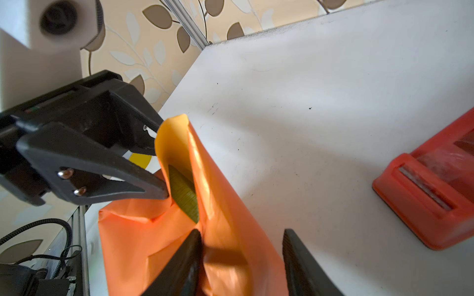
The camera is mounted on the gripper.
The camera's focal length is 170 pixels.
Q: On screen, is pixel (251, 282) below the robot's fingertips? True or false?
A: true
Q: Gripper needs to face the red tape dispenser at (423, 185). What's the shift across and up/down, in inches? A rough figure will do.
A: right 5 / up 1
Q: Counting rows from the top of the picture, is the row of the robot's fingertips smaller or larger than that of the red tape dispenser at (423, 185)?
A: larger
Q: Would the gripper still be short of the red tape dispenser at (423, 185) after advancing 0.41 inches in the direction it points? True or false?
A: true
